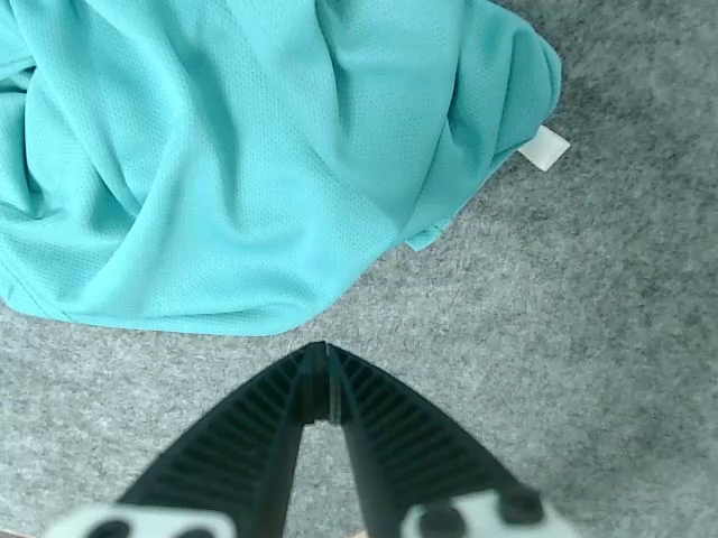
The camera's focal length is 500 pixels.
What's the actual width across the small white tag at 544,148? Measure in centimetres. 1.3 cm.
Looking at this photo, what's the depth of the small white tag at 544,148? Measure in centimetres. 17.4 cm.
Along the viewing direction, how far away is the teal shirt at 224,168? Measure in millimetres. 163 mm.
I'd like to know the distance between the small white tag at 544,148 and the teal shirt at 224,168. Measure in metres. 0.108 m.
